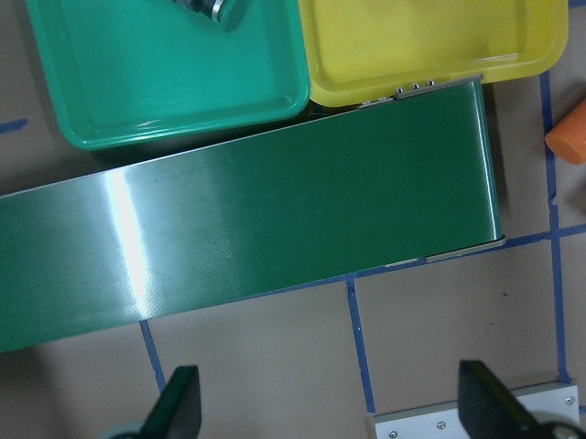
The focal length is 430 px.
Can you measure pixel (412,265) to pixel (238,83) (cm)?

27.5 centimeters.

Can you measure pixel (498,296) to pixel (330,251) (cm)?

22.9 centimeters.

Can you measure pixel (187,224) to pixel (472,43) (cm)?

33.7 centimeters.

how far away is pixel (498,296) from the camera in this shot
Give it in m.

0.496 meters.

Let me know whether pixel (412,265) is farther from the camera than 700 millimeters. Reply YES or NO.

NO.

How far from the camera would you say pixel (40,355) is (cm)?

50.6 centimeters.

